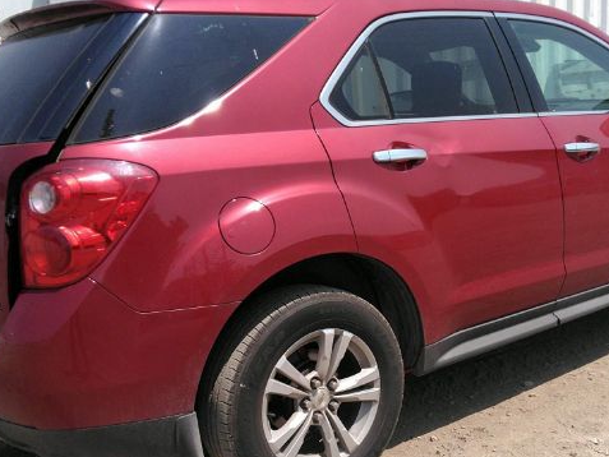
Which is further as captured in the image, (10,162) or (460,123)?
(460,123)

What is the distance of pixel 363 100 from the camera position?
3094 mm

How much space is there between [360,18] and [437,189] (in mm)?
740

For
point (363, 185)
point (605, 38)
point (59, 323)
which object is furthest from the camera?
point (605, 38)

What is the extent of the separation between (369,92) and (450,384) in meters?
1.70

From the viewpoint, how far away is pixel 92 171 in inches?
97.6

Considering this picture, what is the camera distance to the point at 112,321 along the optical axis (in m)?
2.49

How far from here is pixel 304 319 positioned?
9.14ft

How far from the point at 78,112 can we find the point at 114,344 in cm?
74

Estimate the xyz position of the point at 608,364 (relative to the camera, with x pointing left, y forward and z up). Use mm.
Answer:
(-1633, 4147, -729)

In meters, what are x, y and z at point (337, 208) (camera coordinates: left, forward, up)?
(-0.12, 2.87, 0.07)

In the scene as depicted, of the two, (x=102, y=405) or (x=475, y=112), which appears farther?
(x=475, y=112)

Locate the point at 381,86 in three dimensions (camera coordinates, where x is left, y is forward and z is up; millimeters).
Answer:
(-305, 3170, 560)

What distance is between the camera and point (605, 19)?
30.6 feet

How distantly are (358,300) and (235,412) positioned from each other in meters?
0.63

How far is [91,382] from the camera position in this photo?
2491 millimetres

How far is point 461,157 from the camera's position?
10.7ft

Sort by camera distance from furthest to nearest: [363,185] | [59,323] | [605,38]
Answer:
[605,38], [363,185], [59,323]

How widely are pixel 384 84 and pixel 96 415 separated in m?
1.65

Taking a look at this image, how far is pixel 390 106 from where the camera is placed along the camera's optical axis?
125 inches

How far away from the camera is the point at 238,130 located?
274cm

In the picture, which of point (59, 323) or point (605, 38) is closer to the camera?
point (59, 323)

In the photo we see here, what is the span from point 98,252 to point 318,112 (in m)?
0.96
